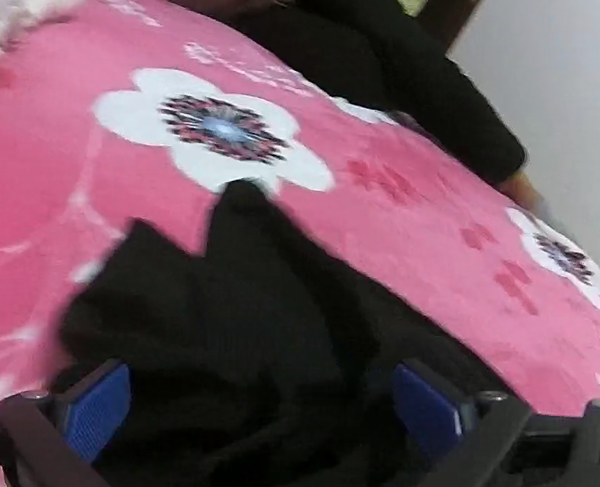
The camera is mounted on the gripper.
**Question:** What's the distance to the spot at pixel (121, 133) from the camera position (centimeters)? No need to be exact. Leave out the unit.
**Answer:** 39

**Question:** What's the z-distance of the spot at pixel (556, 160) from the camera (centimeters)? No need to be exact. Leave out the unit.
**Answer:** 161

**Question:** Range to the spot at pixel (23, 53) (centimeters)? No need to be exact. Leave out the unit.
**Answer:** 41

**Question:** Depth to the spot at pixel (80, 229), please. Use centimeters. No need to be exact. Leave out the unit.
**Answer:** 28

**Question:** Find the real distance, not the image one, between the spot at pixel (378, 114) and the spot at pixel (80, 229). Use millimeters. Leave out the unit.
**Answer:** 675

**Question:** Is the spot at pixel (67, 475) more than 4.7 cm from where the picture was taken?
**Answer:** Yes.

